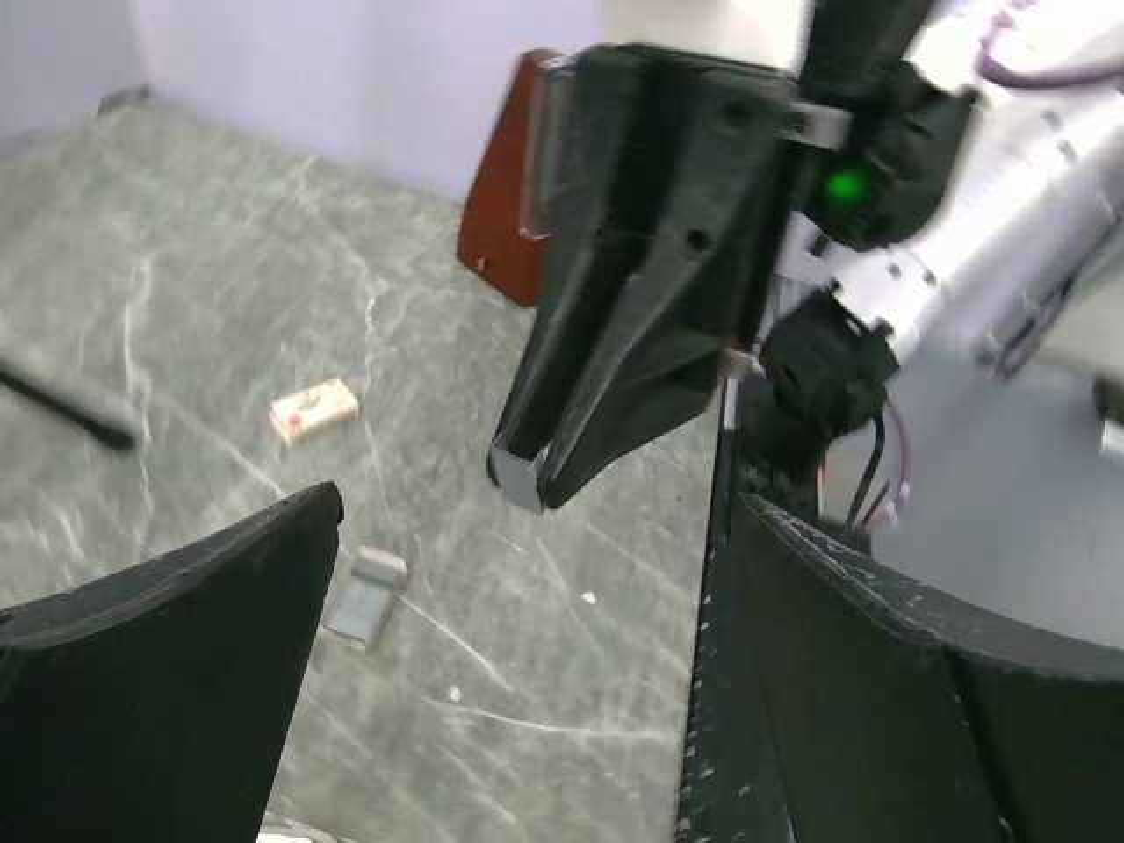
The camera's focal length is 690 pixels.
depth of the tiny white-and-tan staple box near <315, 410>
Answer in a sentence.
Measured from the camera, the tiny white-and-tan staple box near <315, 410> is 48.6 cm away.

